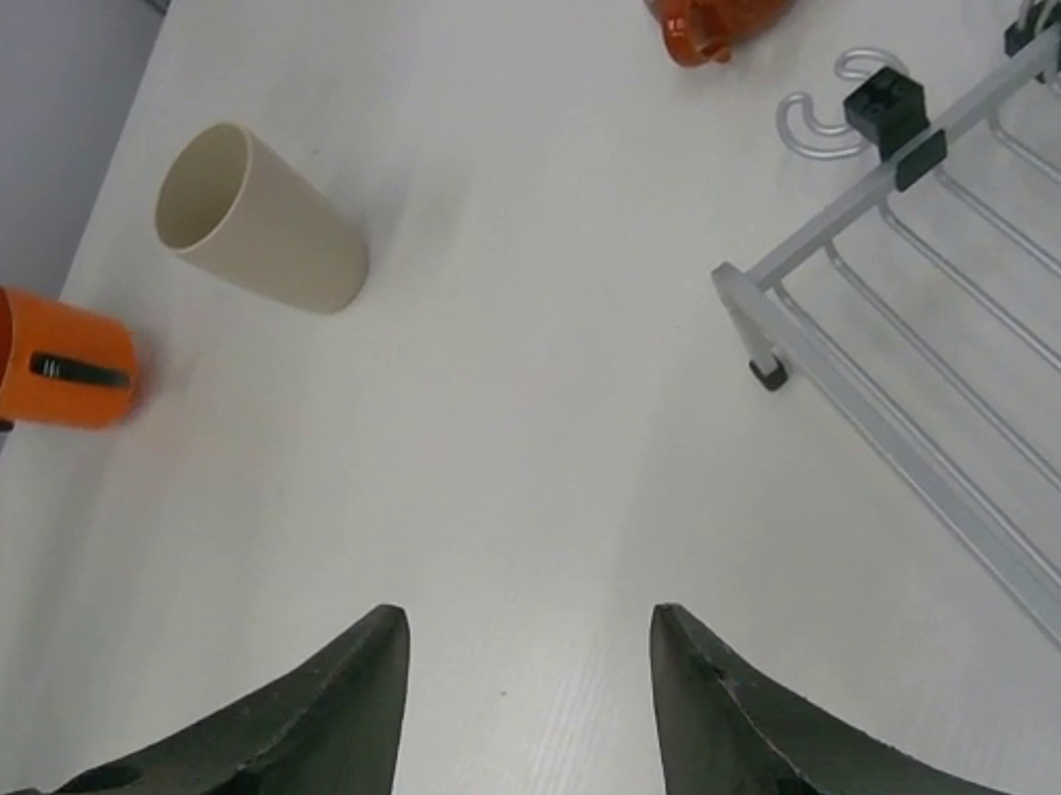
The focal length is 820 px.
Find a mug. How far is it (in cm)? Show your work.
Location: (239, 214)
Edges: (227, 279), (302, 179)
Span in the image = √((302 − 227)² + (279 − 179)²) = 125 px
Real span ≈ 6.9 cm
Distance = focal length × real span / span in the image = 820 × 6.9 / 125 = 45.3 cm
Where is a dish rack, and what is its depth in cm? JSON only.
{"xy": [1001, 304], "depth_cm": 32.0}
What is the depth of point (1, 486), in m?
0.674
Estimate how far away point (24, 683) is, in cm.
59.0
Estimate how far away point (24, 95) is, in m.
0.698
